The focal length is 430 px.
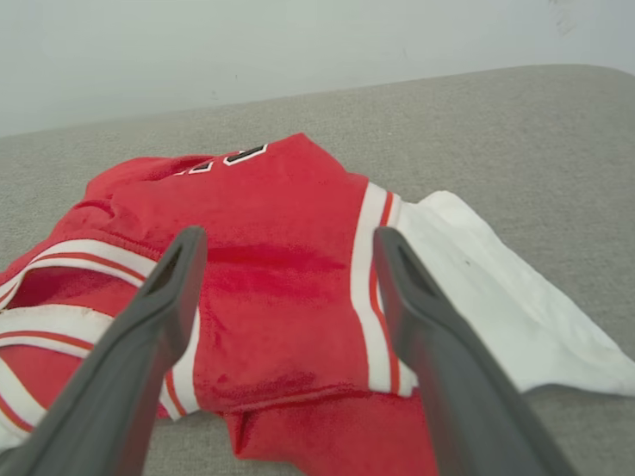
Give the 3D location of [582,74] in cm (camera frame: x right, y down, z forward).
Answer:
(25.8, -16.0, 41.5)

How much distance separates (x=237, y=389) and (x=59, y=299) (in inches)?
4.28

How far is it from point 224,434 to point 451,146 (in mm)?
250

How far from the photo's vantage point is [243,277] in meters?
0.20

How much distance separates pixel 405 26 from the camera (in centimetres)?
54.2

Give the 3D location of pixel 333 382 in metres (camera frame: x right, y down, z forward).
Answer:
(0.006, 0.054, 0.162)

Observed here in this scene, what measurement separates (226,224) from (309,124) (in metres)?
0.19

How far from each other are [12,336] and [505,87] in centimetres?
42.6

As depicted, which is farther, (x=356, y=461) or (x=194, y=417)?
(x=194, y=417)

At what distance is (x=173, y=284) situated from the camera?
0.284 ft

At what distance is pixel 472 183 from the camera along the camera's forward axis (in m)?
0.29

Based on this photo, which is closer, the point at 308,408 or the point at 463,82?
the point at 308,408

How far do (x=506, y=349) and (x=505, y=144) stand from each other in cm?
18.5

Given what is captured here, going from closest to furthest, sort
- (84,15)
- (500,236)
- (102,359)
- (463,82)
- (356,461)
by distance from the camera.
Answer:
(102,359)
(356,461)
(500,236)
(463,82)
(84,15)

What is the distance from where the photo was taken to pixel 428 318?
84 mm

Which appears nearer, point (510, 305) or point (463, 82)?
point (510, 305)

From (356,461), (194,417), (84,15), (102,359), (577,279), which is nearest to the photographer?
(102,359)

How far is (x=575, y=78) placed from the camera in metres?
0.40

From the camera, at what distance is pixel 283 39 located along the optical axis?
1.784ft

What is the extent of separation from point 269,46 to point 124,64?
20.4 cm

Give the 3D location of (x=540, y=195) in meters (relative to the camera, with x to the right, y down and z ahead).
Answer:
(0.142, -0.027, 0.277)

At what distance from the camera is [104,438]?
6.0 cm

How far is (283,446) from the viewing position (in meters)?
0.16
